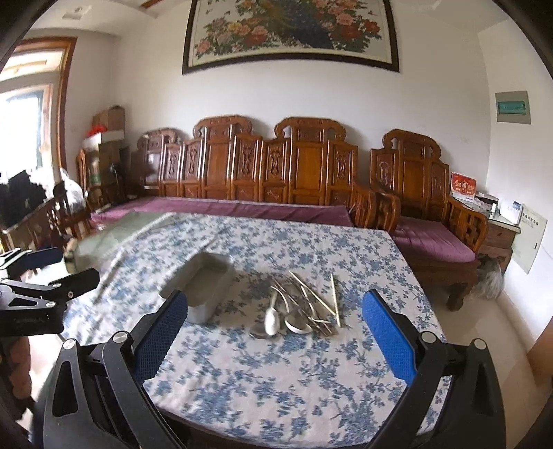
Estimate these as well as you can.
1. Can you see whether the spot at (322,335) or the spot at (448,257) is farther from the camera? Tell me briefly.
The spot at (448,257) is farther.
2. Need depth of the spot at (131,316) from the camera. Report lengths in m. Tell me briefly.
Roughly 0.393 m.
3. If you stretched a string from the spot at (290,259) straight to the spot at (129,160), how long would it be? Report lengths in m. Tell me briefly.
Roughly 2.132 m.
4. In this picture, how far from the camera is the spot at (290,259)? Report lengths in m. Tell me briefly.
Looks like 0.662 m.
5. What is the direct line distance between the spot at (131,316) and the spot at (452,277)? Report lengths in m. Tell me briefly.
Roughly 1.436 m in a straight line.
